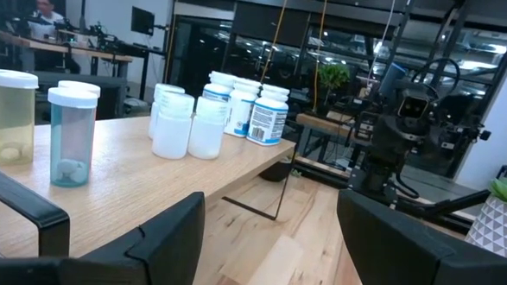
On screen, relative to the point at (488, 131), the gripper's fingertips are lower.
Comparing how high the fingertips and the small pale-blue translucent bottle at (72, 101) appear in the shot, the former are lower.
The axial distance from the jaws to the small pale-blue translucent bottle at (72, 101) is 6.7 cm.
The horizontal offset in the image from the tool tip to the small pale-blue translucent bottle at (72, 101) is 11.2 cm left.
